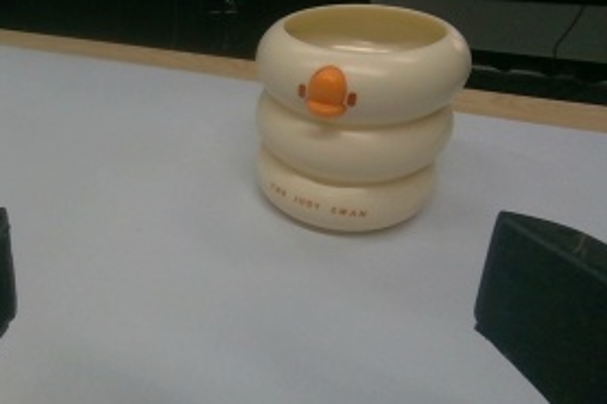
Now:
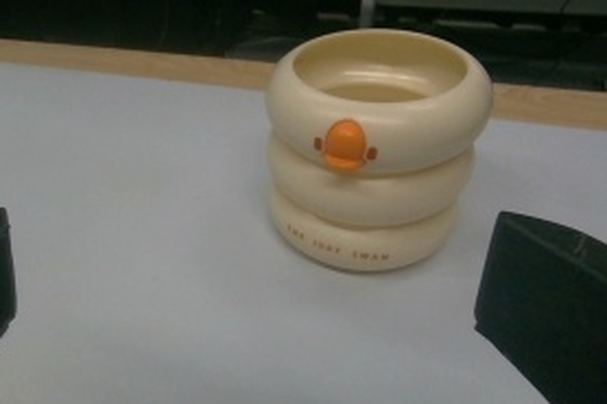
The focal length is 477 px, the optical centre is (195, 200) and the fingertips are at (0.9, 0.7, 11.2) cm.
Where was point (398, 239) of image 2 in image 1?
[377, 196]
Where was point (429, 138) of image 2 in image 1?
[407, 88]
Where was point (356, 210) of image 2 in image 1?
[337, 163]
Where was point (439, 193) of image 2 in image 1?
[418, 151]
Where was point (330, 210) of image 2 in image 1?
[311, 164]
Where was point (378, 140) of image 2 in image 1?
[358, 87]
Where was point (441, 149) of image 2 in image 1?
[419, 102]
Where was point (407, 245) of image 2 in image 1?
[386, 204]
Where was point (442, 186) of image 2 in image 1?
[420, 144]
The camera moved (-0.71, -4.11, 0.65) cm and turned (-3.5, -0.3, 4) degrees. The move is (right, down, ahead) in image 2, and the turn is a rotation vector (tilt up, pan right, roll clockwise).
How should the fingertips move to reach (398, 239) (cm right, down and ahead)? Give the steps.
Match in image 1: (377, 196)
Lens distortion: small
With the camera's turn undone = (377, 196) rotated by (3.5, 0.3, -4) degrees = (379, 154)
Parallax in y = 154 − 239 = -85 px
Pixels from centre = 154 − 200 = -46 px
Depth = (focal length × move down − pixels from centre × move ahead) / parallax = (477 × (-4.11) − (-46) × 0.65) / (-85) = (-1960.47 − (-29.9)) / (-85) = -1930.57 / (-85) = 22.7 cm
Right of the camera = (x − centre x) × depth / focal length = (398 − 195) × 22.7 / 477 = 9.7 cm
Down from the camera = (y − centre y) × depth / focal length = (239 − 200) × 22.7 / 477 = 1.9 cm
From the fingertips = (right, down, depth) − fingertips = (9.7, 1.9, 22.7) − (0.9, 0.7, 11.2) = (8.8, 1.2, 11.5) cm
Between the fingers? no
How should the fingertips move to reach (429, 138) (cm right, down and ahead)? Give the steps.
Match in image 1: (407, 88)
Lens distortion: small
With the camera's turn undone = (407, 88) rotated by (3.5, 0.3, -4) degrees = (404, 41)
Parallax in y = 41 − 138 = -97 px
Pixels from centre = 41 − 200 = -159 px
Depth = (focal length × move down − pixels from centre × move ahead) / parallax = (477 × (-4.11) − (-159) × 0.65) / (-97) = (-1960.47 − (-103.35)) / (-97) = -1857.12 / (-97) = 19.1 cm
Right of the camera = (x − centre x) × depth / focal length = (429 − 195) × 19.1 / 477 = 9.4 cm
Down from the camera = (y − centre y) × depth / focal length = (138 − 200) × 19.1 / 477 = -2.5 cm
From the fingertips = (right, down, depth) − fingertips = (9.4, -2.5, 19.1) − (0.9, 0.7, 11.2) = (8.5, -3.2, 7.9) cm
Between the fingers? no
